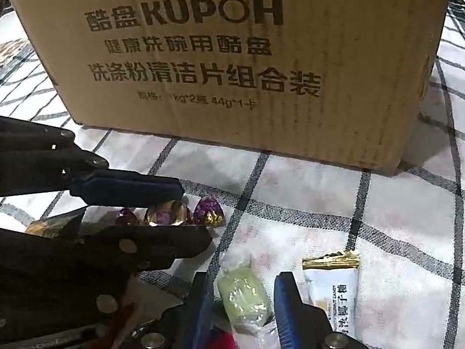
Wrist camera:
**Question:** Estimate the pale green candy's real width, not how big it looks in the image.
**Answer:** Best guess: 1.9 cm.

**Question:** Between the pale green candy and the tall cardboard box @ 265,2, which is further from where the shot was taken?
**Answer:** I think the pale green candy.

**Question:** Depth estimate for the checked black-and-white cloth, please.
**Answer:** It's 13.5 cm away.

